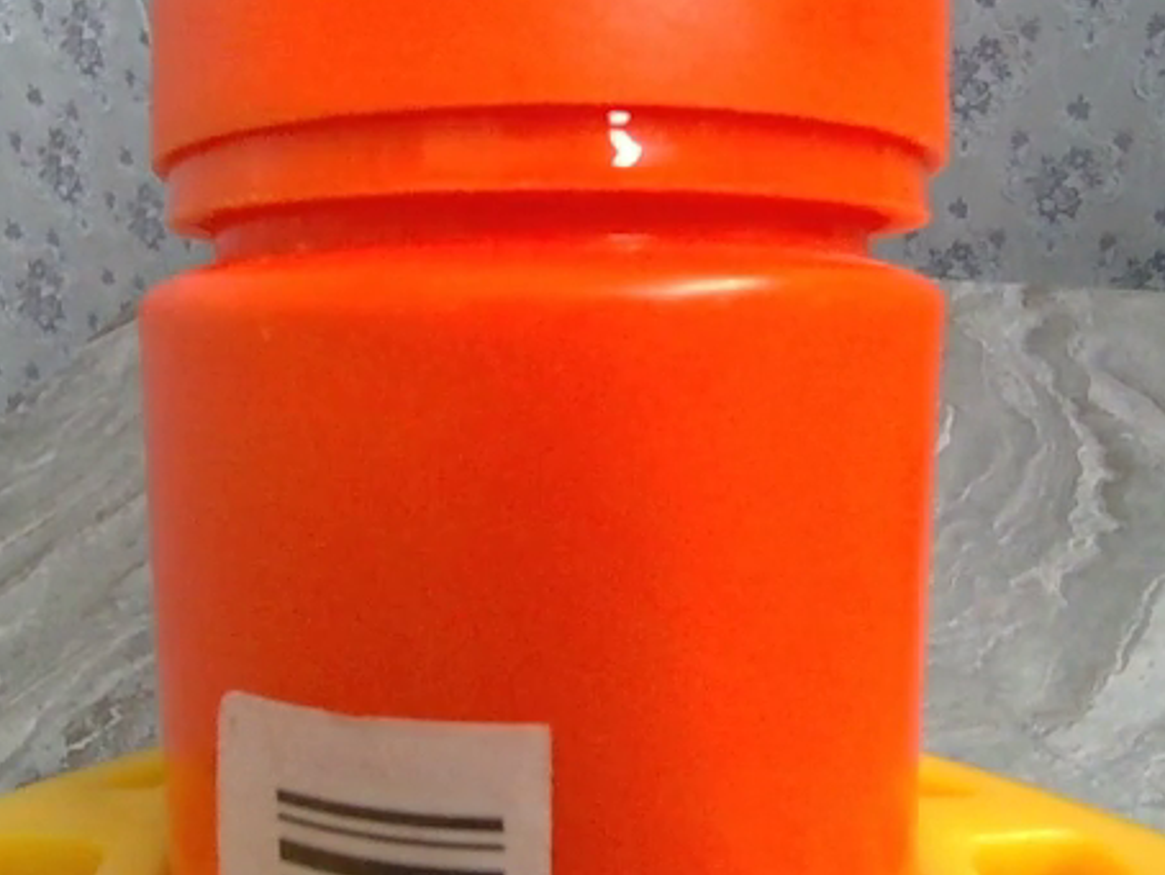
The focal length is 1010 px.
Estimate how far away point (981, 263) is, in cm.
65.3
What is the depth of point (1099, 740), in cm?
34.3
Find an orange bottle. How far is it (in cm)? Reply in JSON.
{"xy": [547, 440], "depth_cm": 4.6}
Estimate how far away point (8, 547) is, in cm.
49.9
